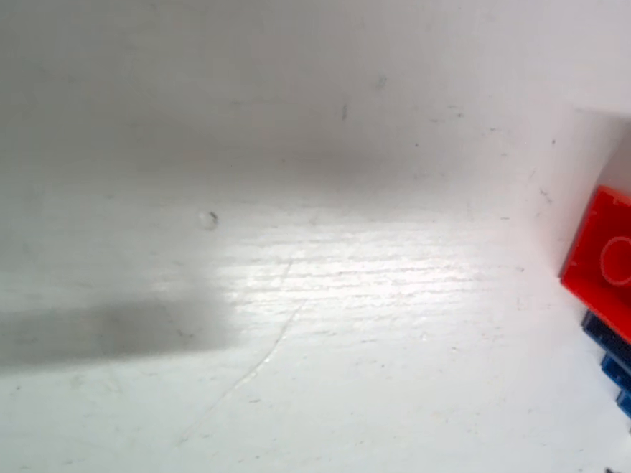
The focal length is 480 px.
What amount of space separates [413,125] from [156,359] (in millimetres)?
76

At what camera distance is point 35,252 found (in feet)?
0.35

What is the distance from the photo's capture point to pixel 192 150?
0.10 meters

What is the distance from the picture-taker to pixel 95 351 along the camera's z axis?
0.382ft

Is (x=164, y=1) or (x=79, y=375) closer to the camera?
(x=164, y=1)

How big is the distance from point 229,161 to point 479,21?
0.196 ft

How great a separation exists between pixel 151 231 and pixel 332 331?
0.156 feet

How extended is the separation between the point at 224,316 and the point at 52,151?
4.5 cm

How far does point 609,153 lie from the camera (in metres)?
0.12

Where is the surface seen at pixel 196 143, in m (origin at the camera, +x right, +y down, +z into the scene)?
(-0.022, -0.017, 0.102)

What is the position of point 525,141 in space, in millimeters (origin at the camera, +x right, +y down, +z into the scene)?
(53, -23, 113)

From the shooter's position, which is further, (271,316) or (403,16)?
(271,316)

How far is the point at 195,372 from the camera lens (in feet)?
0.41

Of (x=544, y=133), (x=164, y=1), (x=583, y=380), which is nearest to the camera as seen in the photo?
(x=164, y=1)

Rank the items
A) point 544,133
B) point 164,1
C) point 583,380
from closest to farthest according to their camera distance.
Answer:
point 164,1 < point 544,133 < point 583,380

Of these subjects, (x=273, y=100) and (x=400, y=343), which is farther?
(x=400, y=343)

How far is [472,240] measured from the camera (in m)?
0.12

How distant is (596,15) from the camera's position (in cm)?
10.3

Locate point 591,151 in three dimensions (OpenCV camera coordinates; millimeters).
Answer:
(75, -22, 118)

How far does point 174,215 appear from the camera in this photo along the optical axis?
0.352ft

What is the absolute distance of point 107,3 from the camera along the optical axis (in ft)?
0.30

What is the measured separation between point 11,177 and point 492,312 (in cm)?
11.4

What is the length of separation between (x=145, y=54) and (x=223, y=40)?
13mm
